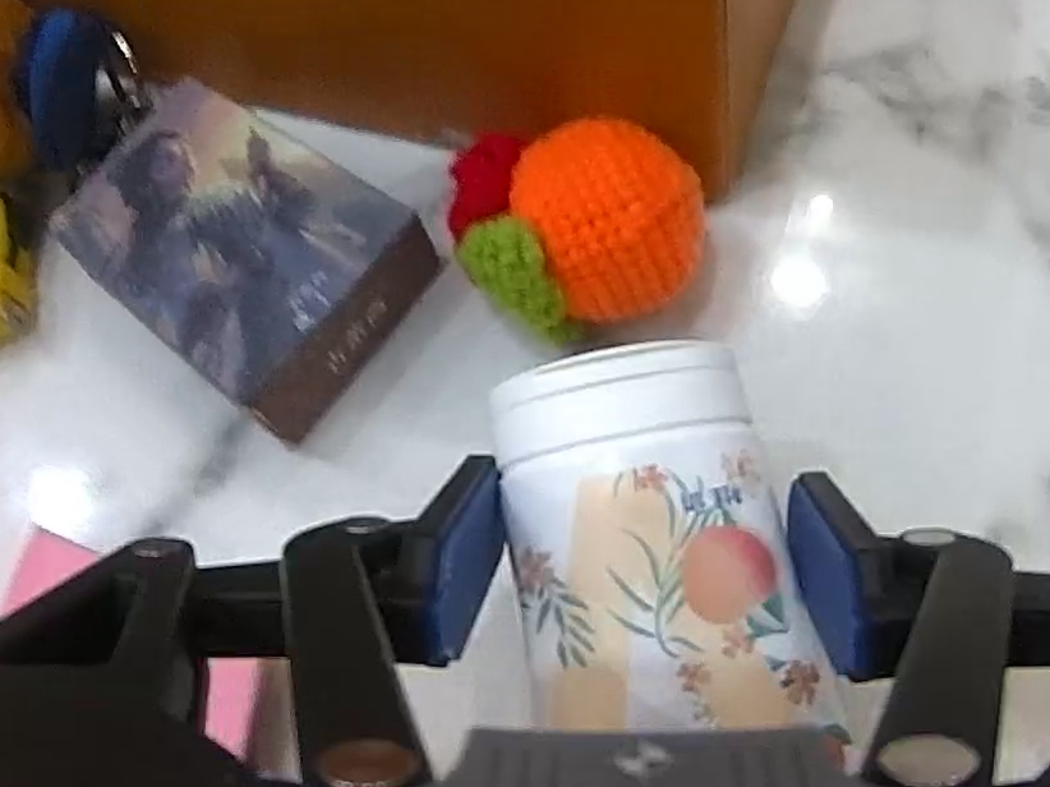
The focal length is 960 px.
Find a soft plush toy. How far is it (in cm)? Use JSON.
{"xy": [576, 228], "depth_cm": 18.1}
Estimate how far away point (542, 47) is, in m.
0.18
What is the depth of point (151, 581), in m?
0.08
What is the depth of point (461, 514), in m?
0.12
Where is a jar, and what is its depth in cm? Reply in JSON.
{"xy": [640, 510], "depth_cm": 11.9}
